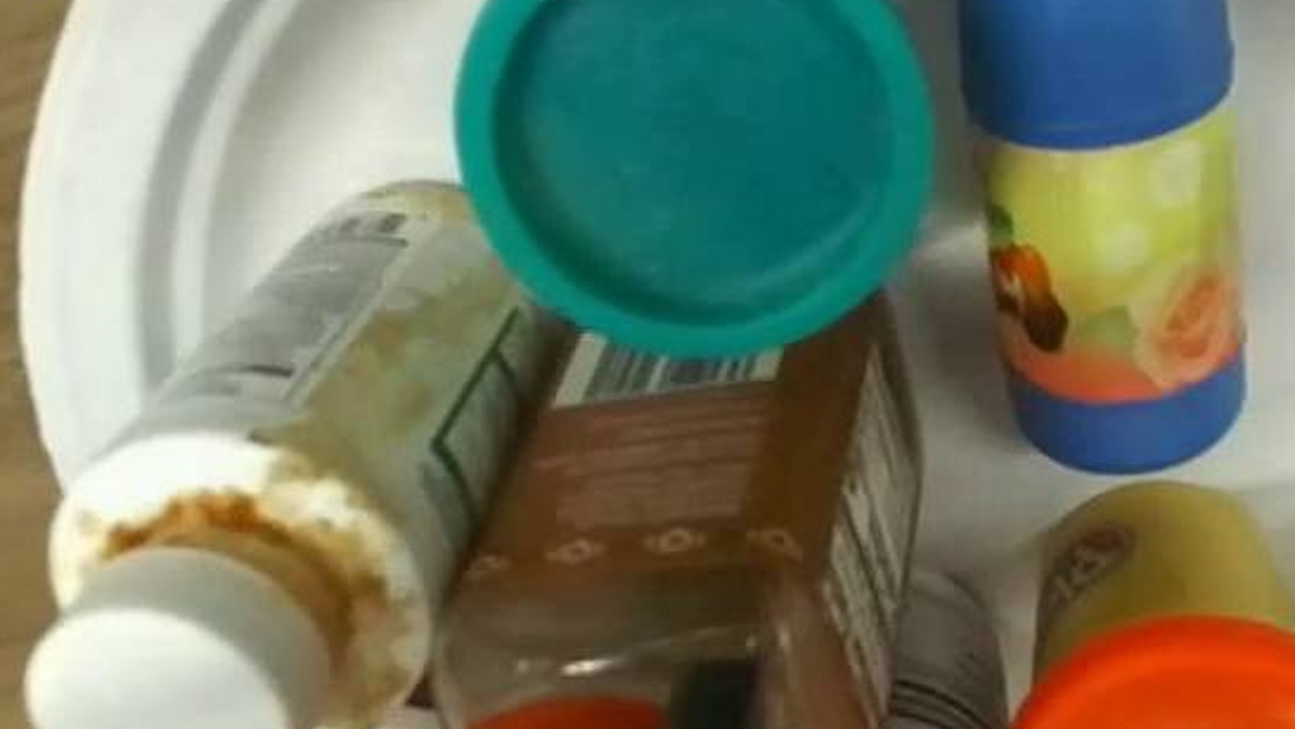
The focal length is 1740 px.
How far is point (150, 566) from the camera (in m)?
0.174
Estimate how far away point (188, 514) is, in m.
0.181
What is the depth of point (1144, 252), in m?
0.213
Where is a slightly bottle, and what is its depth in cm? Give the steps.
Pixel: (271, 514)
Edges: (160, 386), (433, 639)
Apparent size = √((433 - 160)² + (639 - 386)²) = 372 px
Actual size ≈ 4.2 cm
Distance from the camera = focal length · actual size / apparent size = 1740 · 4.2 / 372 = 19.6 cm
